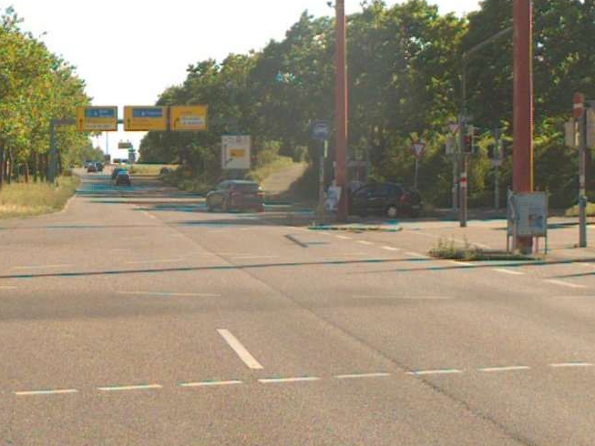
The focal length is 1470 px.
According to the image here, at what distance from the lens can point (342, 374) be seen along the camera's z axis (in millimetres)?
12130

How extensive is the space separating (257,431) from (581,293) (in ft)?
39.3

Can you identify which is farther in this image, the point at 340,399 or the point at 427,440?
the point at 340,399

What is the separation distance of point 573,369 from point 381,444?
414cm

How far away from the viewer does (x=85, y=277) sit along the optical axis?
22.8 meters

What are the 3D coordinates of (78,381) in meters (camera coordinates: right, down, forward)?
(-1.69, 1.18, 11.36)

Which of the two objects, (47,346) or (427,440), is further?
(47,346)

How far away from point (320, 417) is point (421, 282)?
12623mm

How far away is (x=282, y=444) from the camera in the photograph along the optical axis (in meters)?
8.86

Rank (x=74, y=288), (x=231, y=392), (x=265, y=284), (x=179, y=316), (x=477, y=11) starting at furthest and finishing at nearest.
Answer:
(x=477, y=11) → (x=265, y=284) → (x=74, y=288) → (x=179, y=316) → (x=231, y=392)

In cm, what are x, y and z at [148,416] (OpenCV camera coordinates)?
(-99, 124, 988)

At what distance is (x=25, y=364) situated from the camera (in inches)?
484

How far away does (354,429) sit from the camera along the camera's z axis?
968 centimetres

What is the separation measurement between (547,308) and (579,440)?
9295mm

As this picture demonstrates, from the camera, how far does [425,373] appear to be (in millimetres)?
12504

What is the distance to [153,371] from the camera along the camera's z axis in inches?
476

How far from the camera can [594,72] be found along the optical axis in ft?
219

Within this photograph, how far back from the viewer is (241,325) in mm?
15834

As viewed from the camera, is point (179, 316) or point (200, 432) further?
point (179, 316)

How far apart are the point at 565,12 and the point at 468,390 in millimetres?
55286

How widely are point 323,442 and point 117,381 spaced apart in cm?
293

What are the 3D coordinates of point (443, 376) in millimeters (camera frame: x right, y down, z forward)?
(1149, 1175, 12155)

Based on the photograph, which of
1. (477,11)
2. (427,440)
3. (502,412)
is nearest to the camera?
(427,440)
